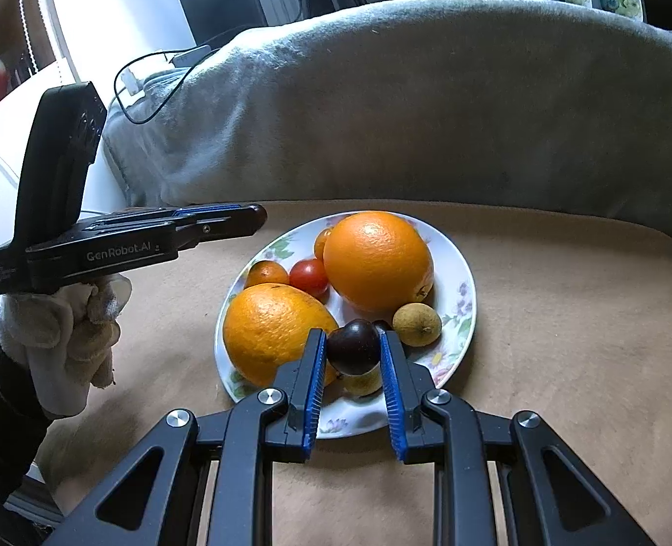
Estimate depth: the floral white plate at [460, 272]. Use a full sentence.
In this image, the depth of the floral white plate at [460, 272] is roughly 18.0 cm.
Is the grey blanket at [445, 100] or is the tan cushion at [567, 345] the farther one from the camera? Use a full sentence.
Comparing the grey blanket at [445, 100] with the tan cushion at [567, 345], the object at greater depth is the grey blanket.
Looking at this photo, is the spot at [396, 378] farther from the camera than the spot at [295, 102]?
no
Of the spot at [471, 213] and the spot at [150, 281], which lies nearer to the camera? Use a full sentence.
Of the two, the spot at [471, 213] and the spot at [150, 281], the one nearest the camera is the spot at [471, 213].
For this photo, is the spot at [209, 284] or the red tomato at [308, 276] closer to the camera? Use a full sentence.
Of the spot at [209, 284] and the red tomato at [308, 276], the lower depth value goes to the red tomato at [308, 276].
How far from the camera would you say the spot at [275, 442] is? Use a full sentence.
In camera coordinates, the spot at [275, 442] has a depth of 6.5 cm.
